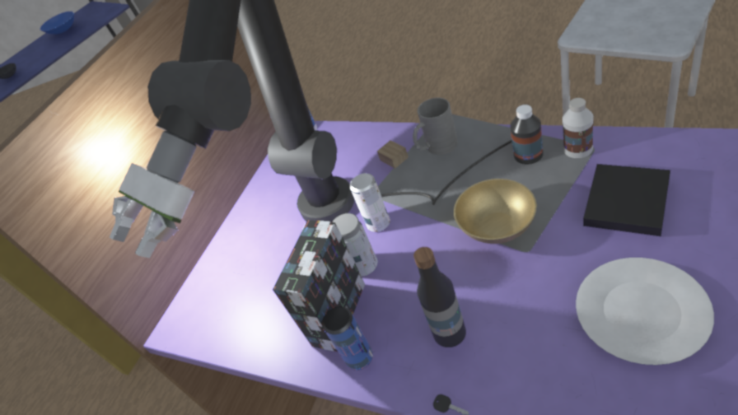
the bowl at 495,211 z-depth (centimetres): 115.6
the key at 446,405–point 470,127 distance (centimetres): 69.6
spatial distance the block at 392,154 to the bowl at 495,211 (centimetres): 29.7
the block at 392,154 depth (from camera) (centimetres): 132.4
the plate at 645,310 depth (centimetres): 92.6
point 369,187 depth (centimetres): 112.2
the plate at 645,310 distance from point 369,187 (centimetres): 53.9
